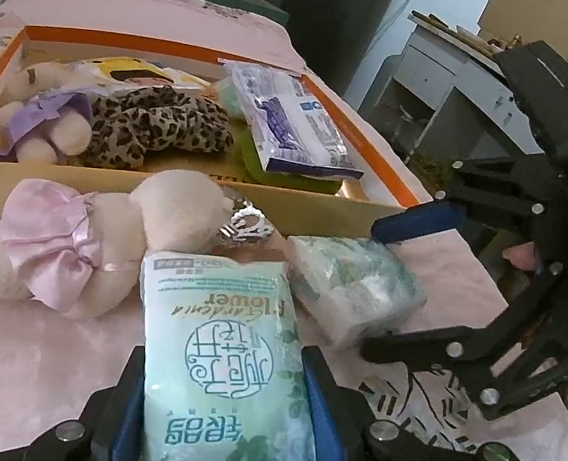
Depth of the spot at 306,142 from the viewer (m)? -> ~0.244 meters
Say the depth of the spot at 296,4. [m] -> ~1.995 meters
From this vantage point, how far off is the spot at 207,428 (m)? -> ~0.084 meters
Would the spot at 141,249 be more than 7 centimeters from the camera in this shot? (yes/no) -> yes
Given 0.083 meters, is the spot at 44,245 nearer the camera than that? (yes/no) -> no
